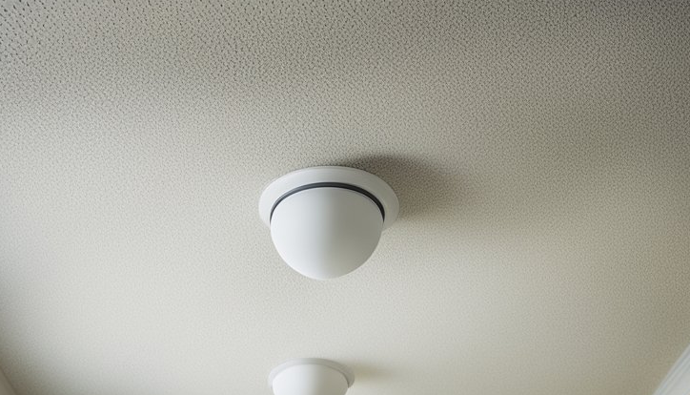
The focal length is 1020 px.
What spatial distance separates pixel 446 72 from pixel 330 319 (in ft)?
4.08

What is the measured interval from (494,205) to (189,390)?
1628mm

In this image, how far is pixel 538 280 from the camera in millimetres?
2911

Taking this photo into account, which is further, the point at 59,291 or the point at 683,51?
the point at 59,291

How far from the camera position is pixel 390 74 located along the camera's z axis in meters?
2.13

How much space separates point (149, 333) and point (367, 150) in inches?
48.7

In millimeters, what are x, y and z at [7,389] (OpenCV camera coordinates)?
(-1220, 693, 3648)

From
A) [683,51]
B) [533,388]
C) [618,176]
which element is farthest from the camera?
[533,388]

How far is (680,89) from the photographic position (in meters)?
2.16

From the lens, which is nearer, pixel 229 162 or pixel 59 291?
pixel 229 162

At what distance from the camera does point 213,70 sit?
83.1 inches

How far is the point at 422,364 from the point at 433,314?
0.42 meters

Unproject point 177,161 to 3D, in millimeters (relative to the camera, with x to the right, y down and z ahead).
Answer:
(-393, -83, 2396)

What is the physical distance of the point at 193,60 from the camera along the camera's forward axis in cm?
209

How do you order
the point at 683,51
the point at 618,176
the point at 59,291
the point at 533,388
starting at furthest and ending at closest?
1. the point at 533,388
2. the point at 59,291
3. the point at 618,176
4. the point at 683,51

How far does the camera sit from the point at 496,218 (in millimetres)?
2609

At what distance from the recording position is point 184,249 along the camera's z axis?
2761 mm

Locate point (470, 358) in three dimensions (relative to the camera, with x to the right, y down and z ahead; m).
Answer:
(0.42, 0.54, 3.42)

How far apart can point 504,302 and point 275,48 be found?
1310 millimetres

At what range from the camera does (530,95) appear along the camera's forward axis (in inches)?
85.7

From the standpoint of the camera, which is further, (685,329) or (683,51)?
(685,329)

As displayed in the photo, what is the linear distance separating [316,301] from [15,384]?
4.26 ft

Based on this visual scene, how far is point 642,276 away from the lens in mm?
2860
